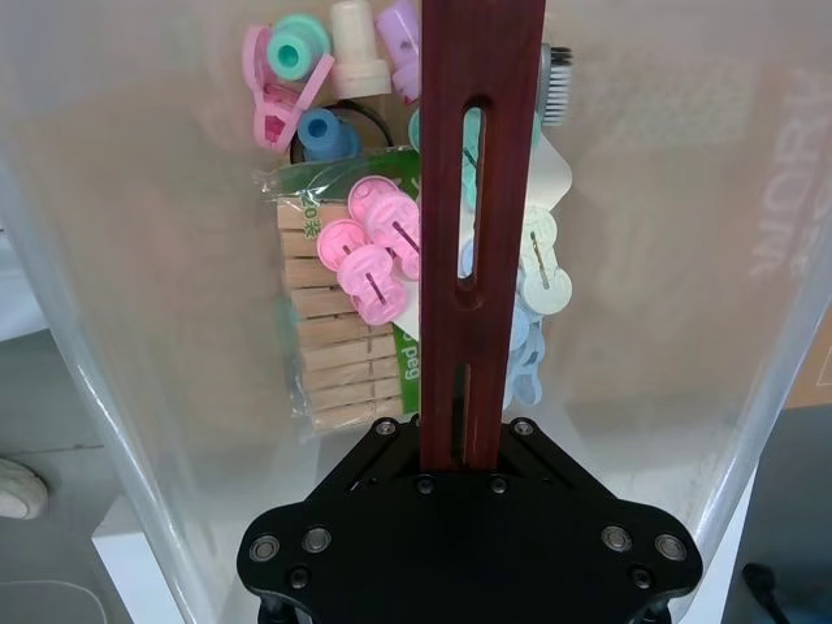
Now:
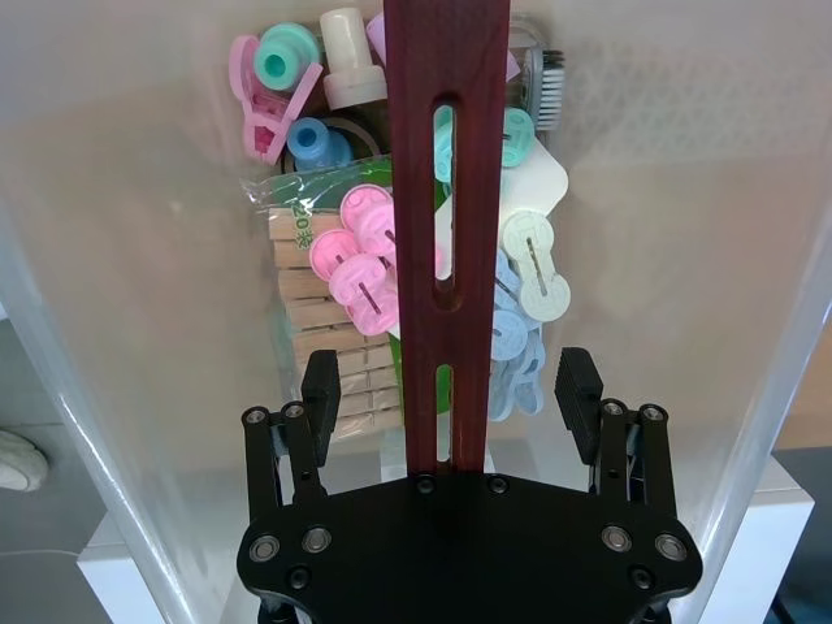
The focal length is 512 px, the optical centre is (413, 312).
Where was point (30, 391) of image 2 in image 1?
[32, 418]
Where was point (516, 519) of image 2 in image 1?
on the gripper
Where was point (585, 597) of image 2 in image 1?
on the gripper
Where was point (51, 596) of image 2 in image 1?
out of view
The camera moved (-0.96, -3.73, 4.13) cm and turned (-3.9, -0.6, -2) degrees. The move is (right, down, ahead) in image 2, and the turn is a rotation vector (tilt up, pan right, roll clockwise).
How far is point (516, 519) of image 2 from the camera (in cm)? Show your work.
Same point in image 1: it moves with the camera, so can't triangulate
Estimated depth ≈ 11.5 cm
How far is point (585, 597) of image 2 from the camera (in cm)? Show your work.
Same point in image 1: it moves with the camera, so can't triangulate
Estimated depth ≈ 9.8 cm
